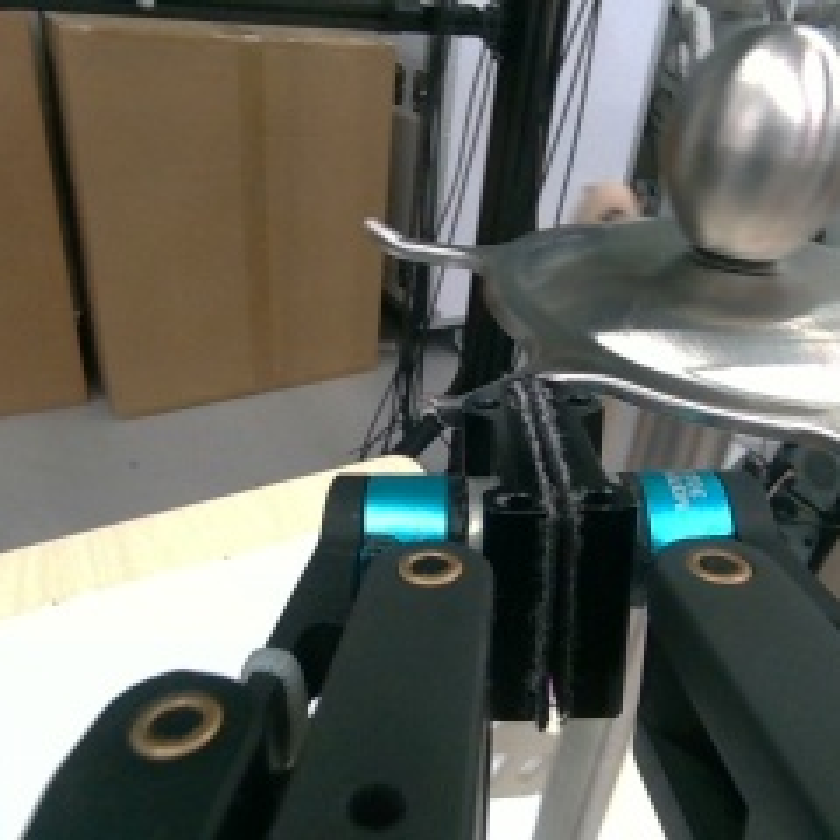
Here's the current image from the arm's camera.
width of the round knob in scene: 0.030 meters
